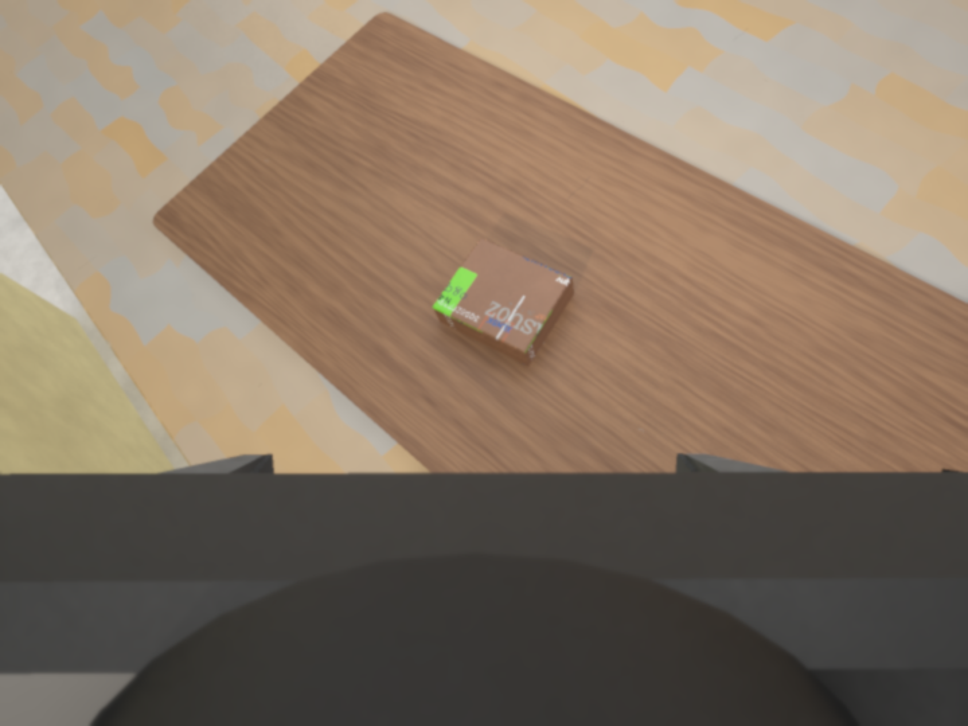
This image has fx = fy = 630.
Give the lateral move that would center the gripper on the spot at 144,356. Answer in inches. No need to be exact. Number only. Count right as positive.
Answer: -9
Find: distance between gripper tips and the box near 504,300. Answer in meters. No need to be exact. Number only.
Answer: 0.26
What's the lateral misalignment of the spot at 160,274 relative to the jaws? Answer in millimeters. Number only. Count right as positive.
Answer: -241
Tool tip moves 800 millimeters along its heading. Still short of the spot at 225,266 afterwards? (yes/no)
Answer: No.
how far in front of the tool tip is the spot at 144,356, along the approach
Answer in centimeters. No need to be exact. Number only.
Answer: 31
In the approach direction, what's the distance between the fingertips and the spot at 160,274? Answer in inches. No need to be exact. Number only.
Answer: 14
